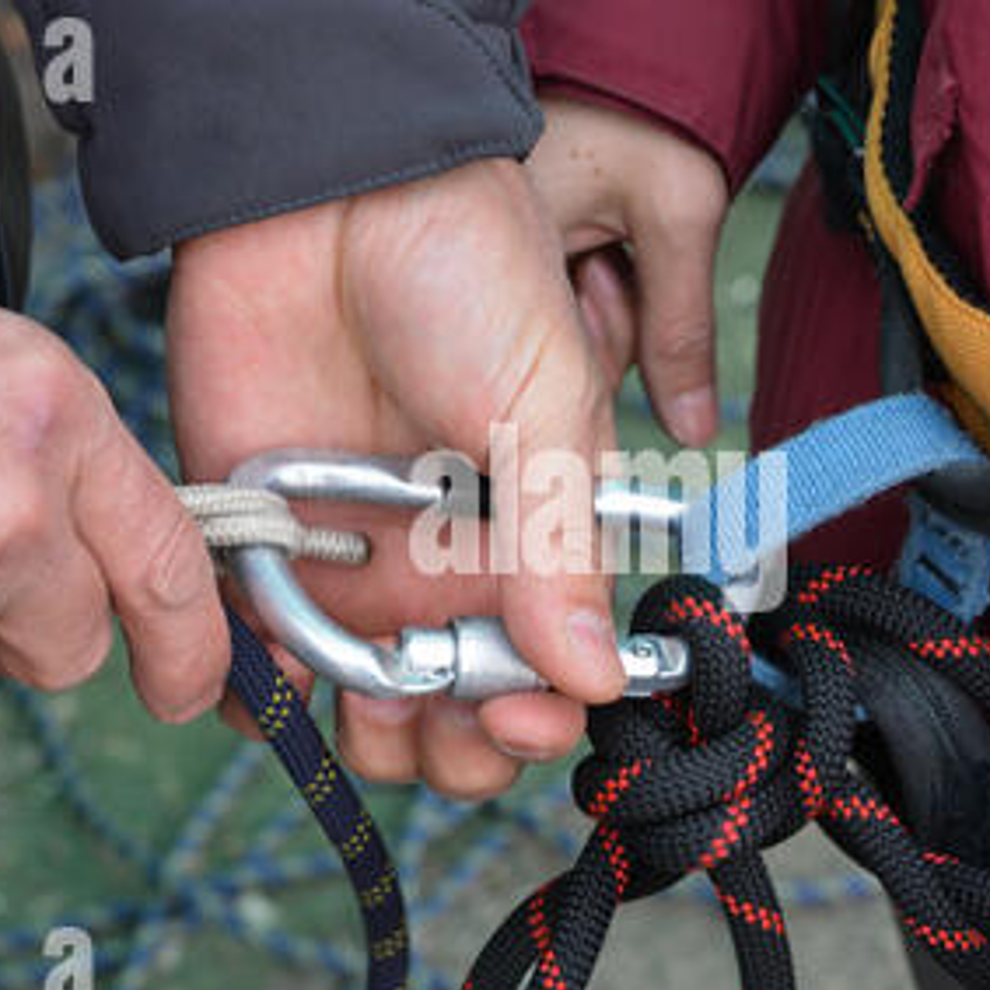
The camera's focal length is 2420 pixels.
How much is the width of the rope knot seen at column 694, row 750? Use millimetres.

Best guess: 46 mm.

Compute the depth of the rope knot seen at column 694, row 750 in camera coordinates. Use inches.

Around 22 in.

